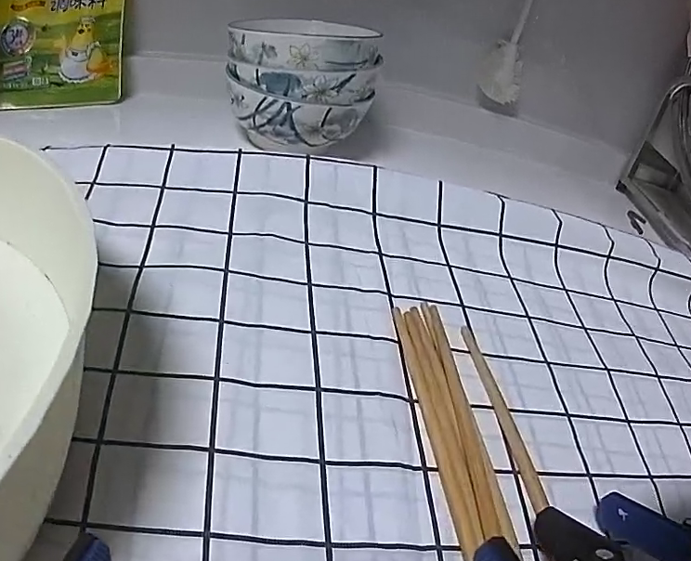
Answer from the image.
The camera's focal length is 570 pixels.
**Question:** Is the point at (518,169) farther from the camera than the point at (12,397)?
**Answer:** yep

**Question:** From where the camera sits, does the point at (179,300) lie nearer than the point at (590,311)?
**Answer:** yep

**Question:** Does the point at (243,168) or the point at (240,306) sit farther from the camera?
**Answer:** point at (243,168)

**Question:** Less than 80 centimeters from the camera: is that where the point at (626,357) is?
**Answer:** yep

